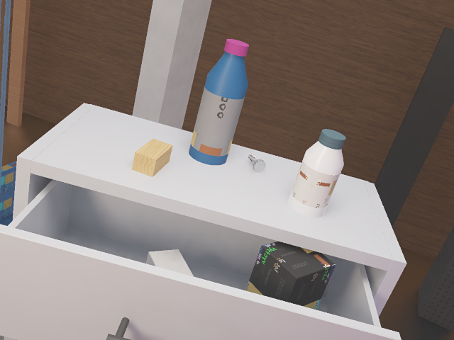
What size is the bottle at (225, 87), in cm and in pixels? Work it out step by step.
True size: about 16.9 cm
Edge pixels: (204, 163), (238, 41)
Size in pixels = sqrt((238 - 204)^2 + (163 - 41)^2) = 127 px
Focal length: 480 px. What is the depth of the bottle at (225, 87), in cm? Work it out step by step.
Depth = focal length * true size / size in pixels = 480 * 16.9 / 127 = 63.9 cm
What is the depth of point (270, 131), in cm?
343.0
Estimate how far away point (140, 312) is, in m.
0.483
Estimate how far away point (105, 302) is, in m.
0.482
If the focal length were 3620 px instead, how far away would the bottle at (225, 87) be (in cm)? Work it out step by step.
Depth = focal length * true size / size in pixels = 3620 * 16.9 / 127 = 481.7 cm
